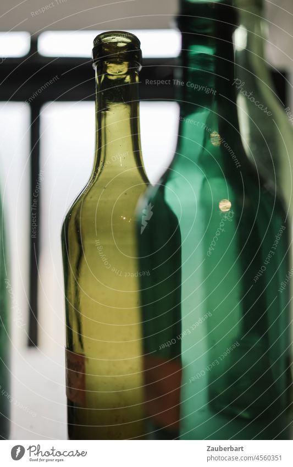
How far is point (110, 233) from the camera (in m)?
0.261
